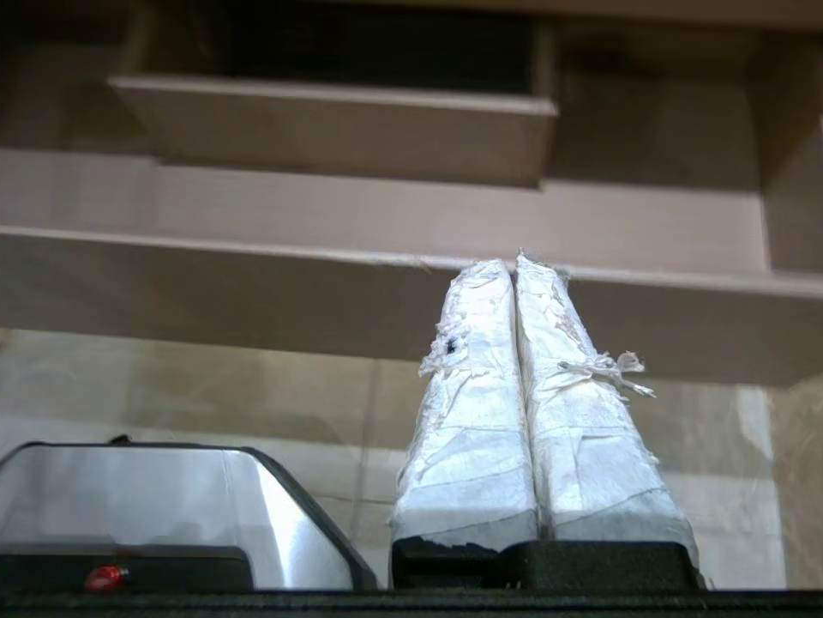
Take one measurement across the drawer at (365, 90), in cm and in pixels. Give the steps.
Physical size ≈ 42.3 cm
Endpoints: (116, 74), (553, 103)
Apparent size = √((553 - 116)² + (103 - 74)²) = 438 px
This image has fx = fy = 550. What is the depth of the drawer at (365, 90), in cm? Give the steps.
Distance = focal length × physical size / apparent size = 550 × 42.3 / 438 = 53.1 cm
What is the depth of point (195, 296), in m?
0.465
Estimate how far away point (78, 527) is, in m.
0.510
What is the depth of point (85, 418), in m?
0.786
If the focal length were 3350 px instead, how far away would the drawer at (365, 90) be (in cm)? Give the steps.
Distance = focal length × physical size / apparent size = 3350 × 42.3 / 438 = 323.5 cm
